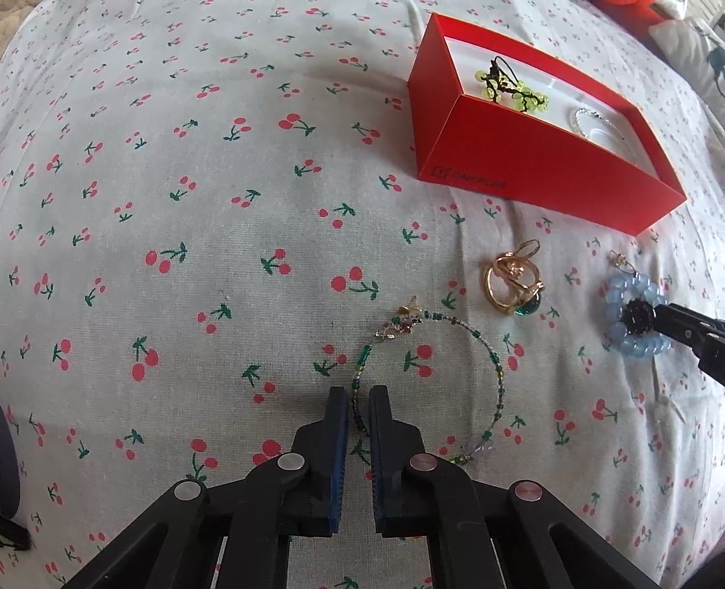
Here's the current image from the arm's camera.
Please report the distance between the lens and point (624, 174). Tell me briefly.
The depth is 12.8 cm.
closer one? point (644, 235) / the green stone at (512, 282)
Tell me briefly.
The green stone at (512, 282) is in front.
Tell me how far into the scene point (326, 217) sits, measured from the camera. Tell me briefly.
Close to 13.8 cm.
